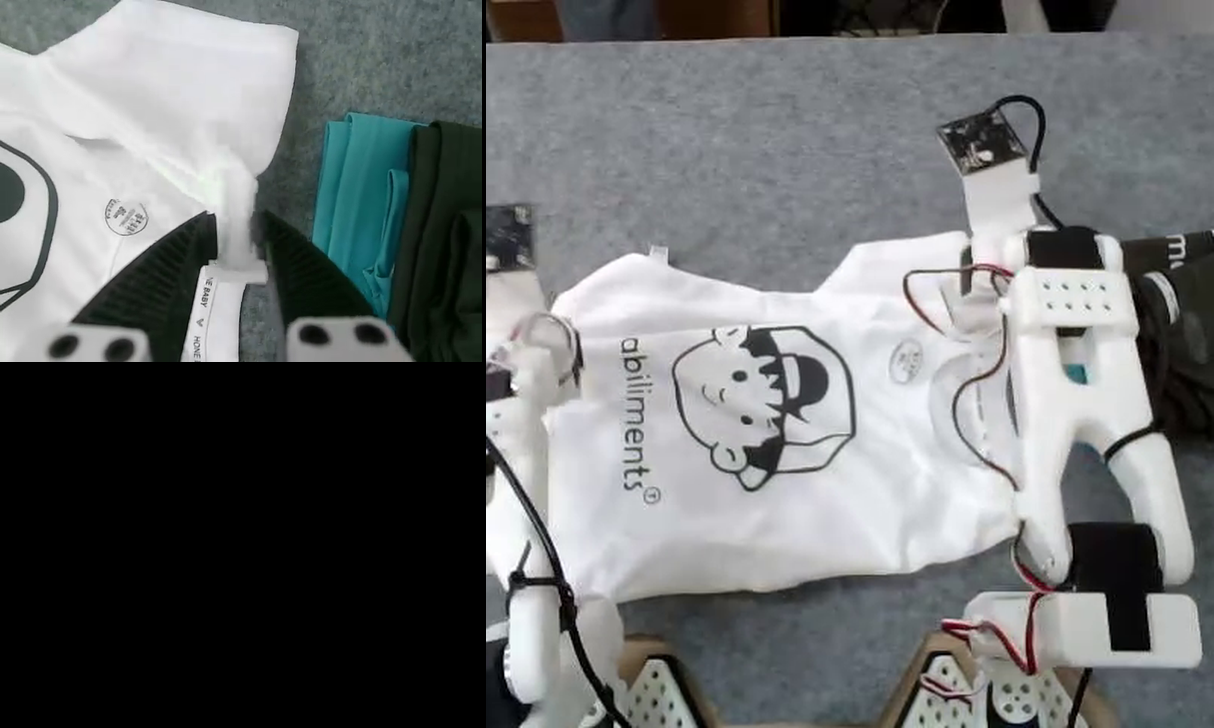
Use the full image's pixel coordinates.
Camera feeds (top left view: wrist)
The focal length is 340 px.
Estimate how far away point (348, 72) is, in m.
0.19
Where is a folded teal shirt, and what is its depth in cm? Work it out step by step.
Pixel: (362, 204)
Edges: (316, 202), (402, 221)
Apparent size = √((402 - 316)² + (221 - 202)²) = 88 px
Physical size ≈ 4.6 cm
Depth = focal length × physical size / apparent size = 340 × 4.6 / 88 = 17.8 cm
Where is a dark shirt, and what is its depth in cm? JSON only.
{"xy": [444, 226], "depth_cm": 17.5}
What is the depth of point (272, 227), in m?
0.12
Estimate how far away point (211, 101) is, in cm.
17.3
